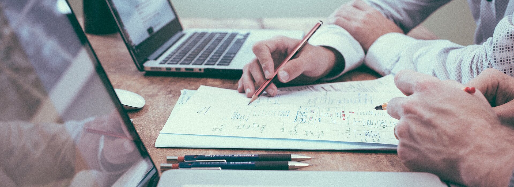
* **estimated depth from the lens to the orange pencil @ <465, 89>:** 35.1 cm
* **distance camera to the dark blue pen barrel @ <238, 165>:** 36.1 cm
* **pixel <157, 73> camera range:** 60.8 cm
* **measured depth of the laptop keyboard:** 65.7 cm
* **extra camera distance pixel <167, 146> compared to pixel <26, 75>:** 14.6 cm
